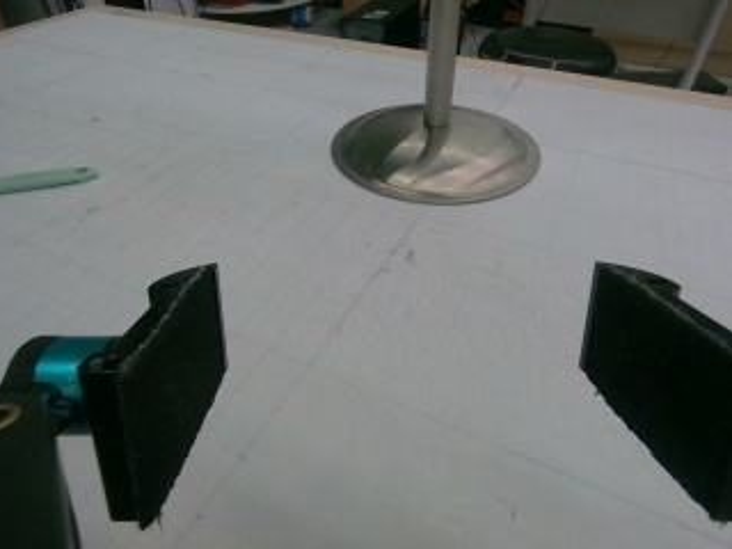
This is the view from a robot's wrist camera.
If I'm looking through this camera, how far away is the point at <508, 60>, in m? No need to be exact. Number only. 1.09
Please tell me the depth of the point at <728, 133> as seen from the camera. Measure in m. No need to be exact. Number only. 0.38
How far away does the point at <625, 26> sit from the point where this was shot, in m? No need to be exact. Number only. 1.68
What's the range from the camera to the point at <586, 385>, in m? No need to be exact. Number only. 0.21
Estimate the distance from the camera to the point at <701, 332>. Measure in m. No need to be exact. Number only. 0.07
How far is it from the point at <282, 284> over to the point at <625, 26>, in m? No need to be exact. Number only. 1.90
